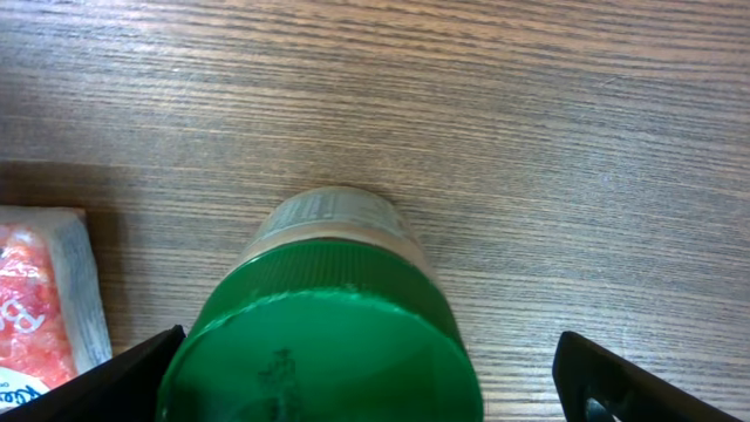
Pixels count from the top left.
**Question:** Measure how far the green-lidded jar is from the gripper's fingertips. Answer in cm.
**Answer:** 2.9 cm.

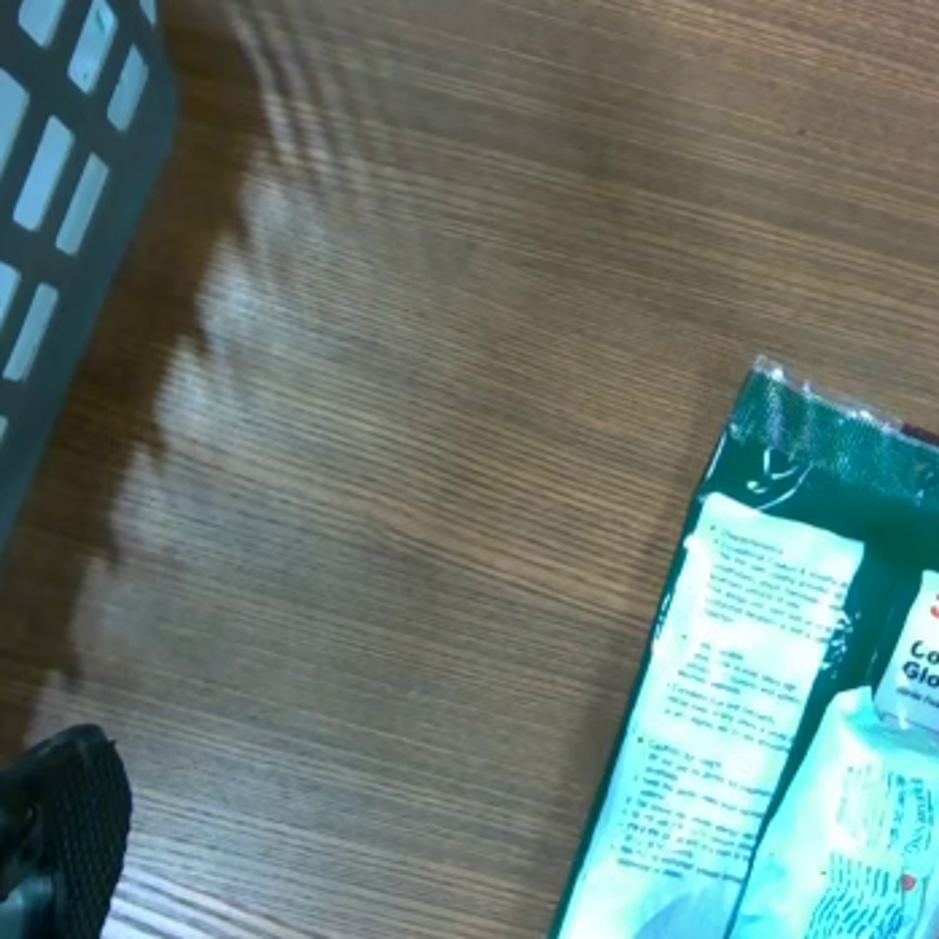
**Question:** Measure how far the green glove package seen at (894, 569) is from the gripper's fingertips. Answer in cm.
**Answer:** 20.3 cm.

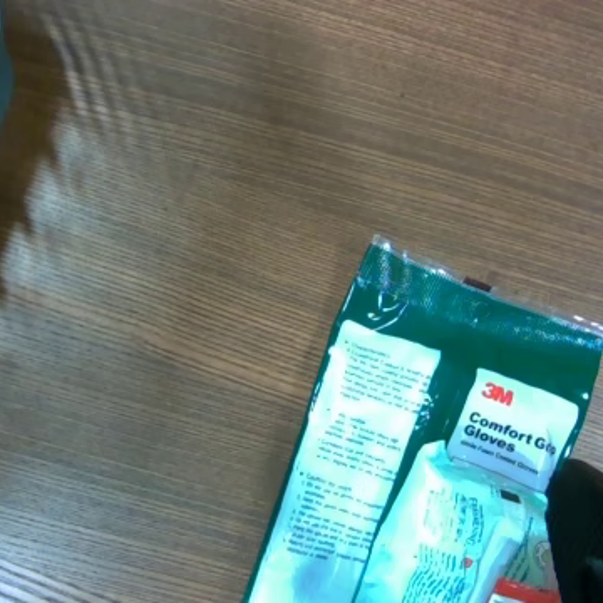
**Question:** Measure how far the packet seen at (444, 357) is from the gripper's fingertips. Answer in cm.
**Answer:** 20.0 cm.

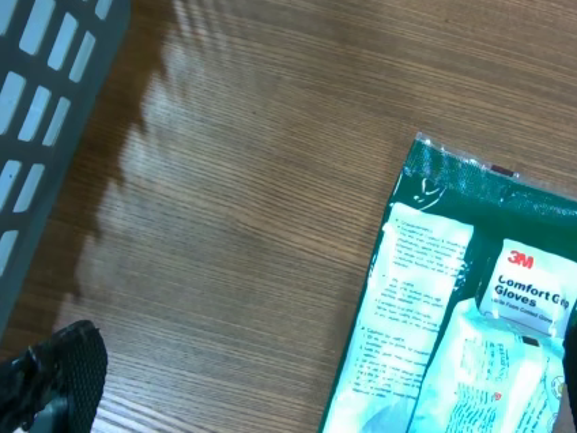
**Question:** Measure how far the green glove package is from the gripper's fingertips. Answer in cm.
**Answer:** 19.9 cm.

